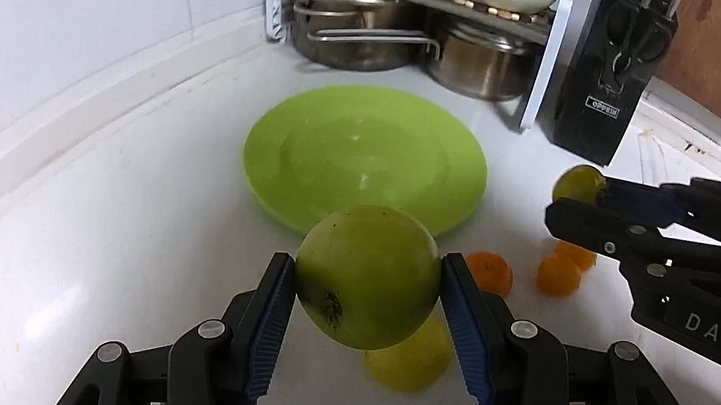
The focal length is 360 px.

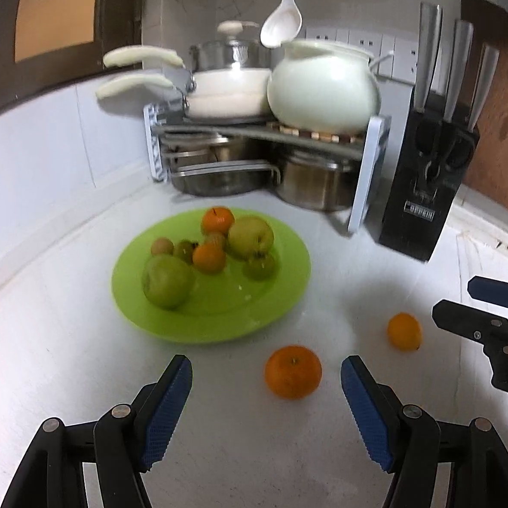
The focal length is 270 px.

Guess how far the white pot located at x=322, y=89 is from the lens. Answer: 0.234m
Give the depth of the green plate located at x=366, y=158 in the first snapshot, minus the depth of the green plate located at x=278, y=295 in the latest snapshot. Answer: 0.086m
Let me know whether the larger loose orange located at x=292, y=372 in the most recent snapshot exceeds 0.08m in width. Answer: nope
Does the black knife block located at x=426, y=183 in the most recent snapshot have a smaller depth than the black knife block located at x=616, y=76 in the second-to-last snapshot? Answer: yep
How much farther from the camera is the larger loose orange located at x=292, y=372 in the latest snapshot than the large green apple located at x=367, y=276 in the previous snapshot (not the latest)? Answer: 0.079m
